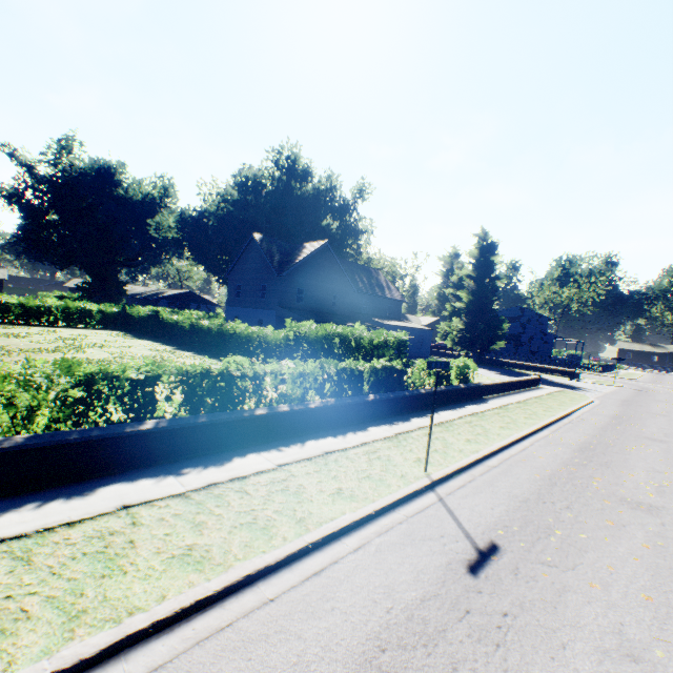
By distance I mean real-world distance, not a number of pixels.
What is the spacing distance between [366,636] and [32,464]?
5.30 m

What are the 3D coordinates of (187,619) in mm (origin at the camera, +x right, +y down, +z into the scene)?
(-1474, 2808, 3334)

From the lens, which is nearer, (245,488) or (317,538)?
(317,538)

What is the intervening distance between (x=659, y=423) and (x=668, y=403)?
35.1ft

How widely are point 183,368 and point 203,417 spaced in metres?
1.16

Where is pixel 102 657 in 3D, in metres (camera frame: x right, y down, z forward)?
(-1.99, 2.74, 2.87)

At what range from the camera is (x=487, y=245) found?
38.7 m

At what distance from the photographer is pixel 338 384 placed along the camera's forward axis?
10.5m

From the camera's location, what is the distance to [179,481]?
5.72 metres

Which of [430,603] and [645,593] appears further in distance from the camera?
[645,593]

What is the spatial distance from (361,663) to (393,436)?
250 inches

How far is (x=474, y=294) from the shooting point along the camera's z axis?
3997 cm

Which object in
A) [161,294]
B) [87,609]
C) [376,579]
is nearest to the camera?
[87,609]

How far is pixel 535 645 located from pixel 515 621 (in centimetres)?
27

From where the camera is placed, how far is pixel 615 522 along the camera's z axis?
6.15 meters

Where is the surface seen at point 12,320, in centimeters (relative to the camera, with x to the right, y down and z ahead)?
(-2654, -133, 2753)

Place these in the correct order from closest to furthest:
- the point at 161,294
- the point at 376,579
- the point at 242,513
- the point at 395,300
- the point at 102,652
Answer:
the point at 102,652 < the point at 376,579 < the point at 242,513 < the point at 395,300 < the point at 161,294

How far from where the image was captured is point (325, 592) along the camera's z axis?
3.85 m

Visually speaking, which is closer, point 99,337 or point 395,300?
point 99,337

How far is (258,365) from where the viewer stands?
28.1ft

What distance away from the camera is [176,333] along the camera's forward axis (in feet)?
86.8

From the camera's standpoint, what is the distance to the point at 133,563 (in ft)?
12.5

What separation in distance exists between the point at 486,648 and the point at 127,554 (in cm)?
402
